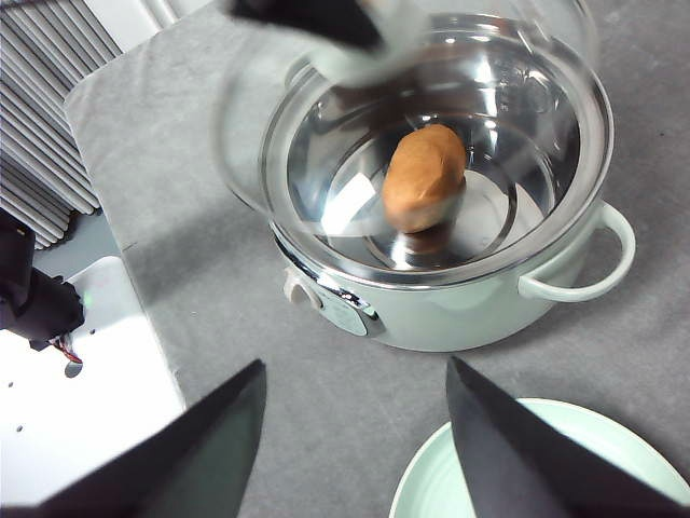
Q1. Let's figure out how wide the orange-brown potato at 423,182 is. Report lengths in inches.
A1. approx. 2.3 inches

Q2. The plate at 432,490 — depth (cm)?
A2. approx. 34.7 centimetres

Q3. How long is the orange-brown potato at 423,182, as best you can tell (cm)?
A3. approx. 8.7 centimetres

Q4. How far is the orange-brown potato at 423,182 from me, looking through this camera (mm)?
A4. approx. 359 millimetres

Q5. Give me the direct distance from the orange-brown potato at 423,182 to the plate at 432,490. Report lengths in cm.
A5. approx. 22.0 centimetres

